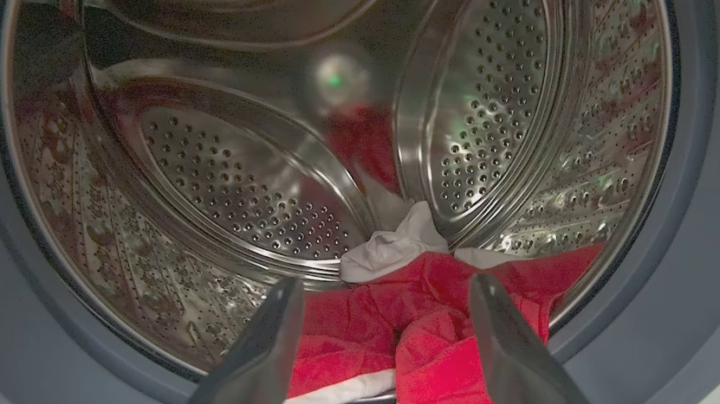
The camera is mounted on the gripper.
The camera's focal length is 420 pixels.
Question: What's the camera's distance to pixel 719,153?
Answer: 139 mm

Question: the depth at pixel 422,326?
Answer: 254 mm

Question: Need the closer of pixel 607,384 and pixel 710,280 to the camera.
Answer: pixel 710,280

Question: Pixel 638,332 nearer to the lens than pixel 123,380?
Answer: yes

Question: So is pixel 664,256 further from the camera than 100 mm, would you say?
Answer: yes

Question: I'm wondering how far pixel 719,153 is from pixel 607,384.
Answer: 111 mm

